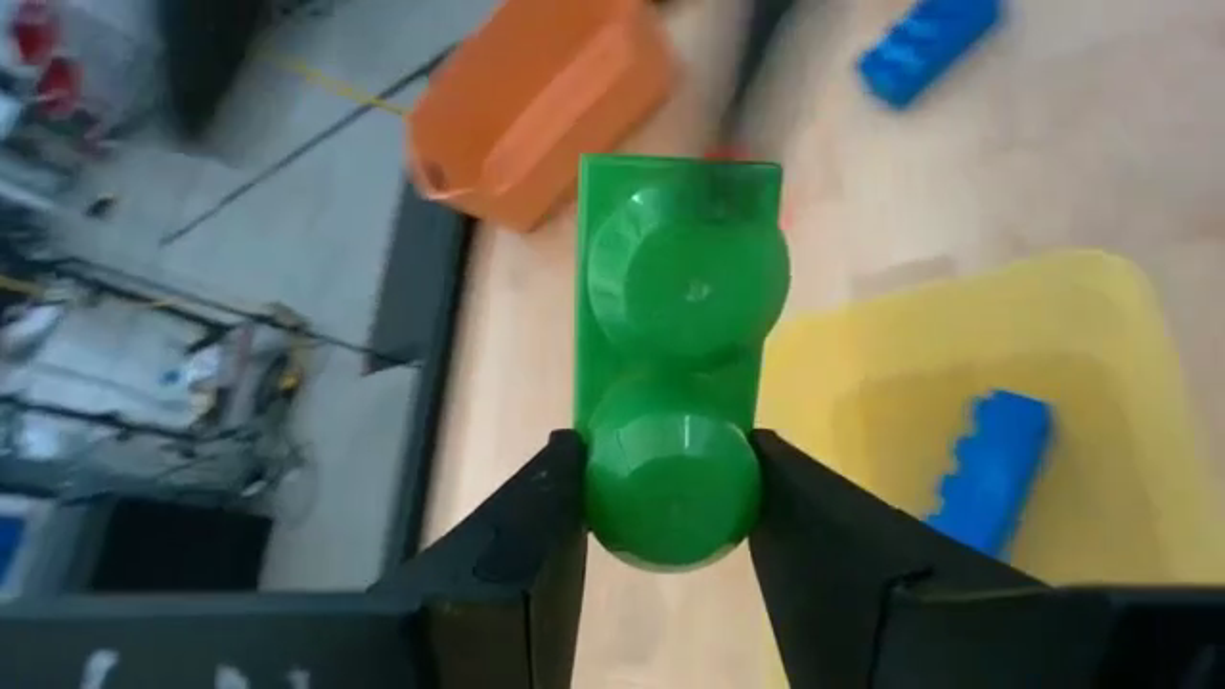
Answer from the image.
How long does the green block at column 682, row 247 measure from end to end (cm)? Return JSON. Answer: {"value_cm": 5.8}
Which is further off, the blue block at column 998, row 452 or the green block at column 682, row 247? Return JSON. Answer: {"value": "blue block"}
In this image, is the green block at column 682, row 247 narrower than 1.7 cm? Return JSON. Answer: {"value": false}
